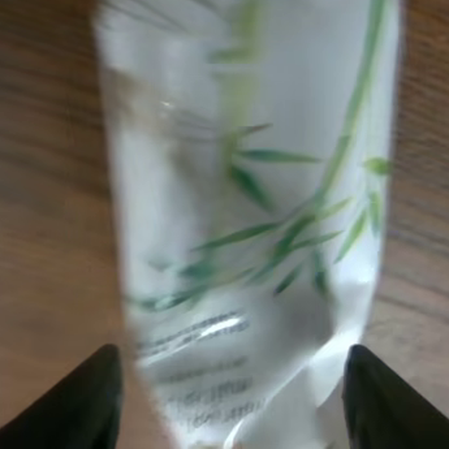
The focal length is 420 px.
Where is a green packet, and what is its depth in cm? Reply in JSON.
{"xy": [250, 63], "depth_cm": 9.2}
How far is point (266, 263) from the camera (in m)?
0.11
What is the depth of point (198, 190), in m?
0.10
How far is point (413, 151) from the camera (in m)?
0.11
